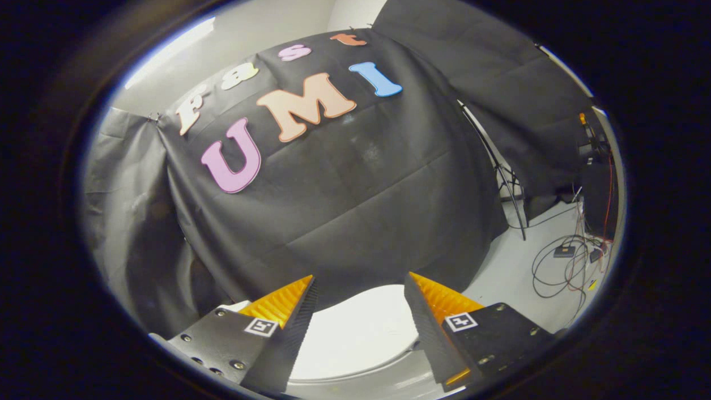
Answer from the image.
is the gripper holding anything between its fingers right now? No, there's nothing gripped between the fingers.
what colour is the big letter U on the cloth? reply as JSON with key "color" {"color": "purple"}
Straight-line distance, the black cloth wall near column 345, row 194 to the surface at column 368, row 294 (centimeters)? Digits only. 42.1
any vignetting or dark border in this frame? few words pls Yes, heavy black fisheye border
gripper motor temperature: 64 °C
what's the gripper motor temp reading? The gripper motor temperature reads 64 °C.
